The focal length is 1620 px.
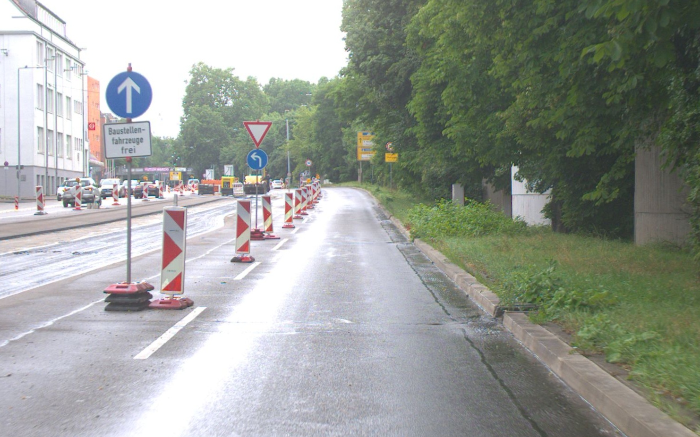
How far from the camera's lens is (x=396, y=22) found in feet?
232

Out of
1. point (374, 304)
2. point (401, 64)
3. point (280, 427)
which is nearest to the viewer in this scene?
point (280, 427)

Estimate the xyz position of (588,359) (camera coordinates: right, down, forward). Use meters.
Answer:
(1.97, 1.16, 13.39)

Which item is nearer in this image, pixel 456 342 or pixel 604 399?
pixel 604 399

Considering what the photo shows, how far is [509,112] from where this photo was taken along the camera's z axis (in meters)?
44.2

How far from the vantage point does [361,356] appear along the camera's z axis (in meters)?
15.1

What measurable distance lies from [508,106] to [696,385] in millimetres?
34267

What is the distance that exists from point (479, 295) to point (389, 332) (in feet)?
20.3

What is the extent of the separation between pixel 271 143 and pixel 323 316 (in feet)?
86.3

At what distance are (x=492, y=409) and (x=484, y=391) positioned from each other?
2.73 ft

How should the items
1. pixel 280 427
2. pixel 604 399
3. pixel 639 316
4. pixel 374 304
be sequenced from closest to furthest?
pixel 280 427 → pixel 604 399 → pixel 639 316 → pixel 374 304

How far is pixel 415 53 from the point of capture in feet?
227

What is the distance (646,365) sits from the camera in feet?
40.4

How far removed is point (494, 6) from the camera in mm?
28594

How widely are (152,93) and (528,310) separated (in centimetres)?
536

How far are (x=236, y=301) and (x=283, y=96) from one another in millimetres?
24002

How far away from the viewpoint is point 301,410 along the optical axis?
1125 centimetres

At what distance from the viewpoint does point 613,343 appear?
45.5ft

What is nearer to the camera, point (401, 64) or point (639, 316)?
point (639, 316)

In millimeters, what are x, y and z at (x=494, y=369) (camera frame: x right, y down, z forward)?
(1235, 1282, 13830)

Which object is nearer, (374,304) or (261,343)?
(261,343)

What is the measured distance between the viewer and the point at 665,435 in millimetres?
9346

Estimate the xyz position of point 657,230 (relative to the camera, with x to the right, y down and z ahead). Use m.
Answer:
(6.69, 0.25, 35.21)
